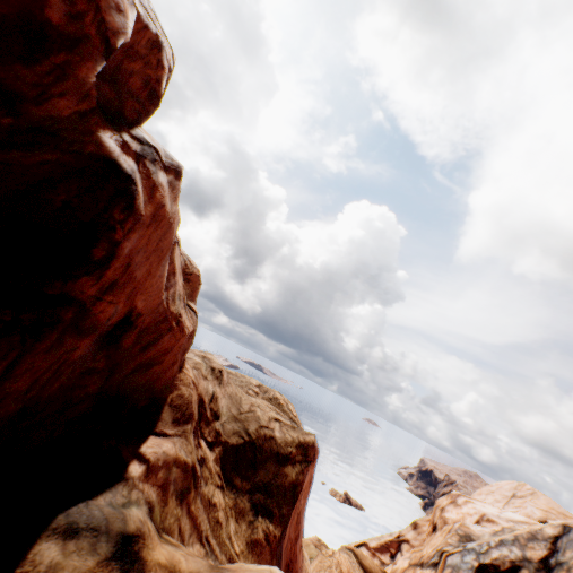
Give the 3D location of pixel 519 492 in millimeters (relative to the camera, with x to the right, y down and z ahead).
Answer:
(40078, 35504, 60804)

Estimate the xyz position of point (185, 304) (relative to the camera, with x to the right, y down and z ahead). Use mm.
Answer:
(-3389, 633, 12233)

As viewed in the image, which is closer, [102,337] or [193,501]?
[102,337]

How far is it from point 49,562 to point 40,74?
6377 millimetres

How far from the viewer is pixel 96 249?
18.7 ft

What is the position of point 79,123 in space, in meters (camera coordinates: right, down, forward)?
(-2.98, -2.34, 5.32)

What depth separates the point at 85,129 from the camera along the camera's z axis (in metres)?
5.40

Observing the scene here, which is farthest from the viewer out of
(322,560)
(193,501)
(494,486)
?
(494,486)

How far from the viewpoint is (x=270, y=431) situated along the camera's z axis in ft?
45.7

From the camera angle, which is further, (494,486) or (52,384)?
(494,486)

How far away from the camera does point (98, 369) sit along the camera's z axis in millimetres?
7965

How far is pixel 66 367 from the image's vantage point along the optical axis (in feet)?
22.5

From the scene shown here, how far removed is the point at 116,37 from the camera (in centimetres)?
542

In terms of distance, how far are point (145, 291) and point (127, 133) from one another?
3198 mm

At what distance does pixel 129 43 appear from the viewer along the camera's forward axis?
21.1 feet

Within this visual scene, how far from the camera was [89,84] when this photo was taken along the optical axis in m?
5.16

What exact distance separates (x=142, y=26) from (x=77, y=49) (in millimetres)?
2462

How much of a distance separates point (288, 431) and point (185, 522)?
6718 mm

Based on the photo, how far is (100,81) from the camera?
19.9 feet

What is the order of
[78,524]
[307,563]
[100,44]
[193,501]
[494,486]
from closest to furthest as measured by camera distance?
[100,44] → [78,524] → [193,501] → [307,563] → [494,486]

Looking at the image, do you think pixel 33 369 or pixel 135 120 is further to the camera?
pixel 135 120

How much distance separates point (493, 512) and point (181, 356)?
104 feet

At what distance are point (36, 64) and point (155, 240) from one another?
3349 mm
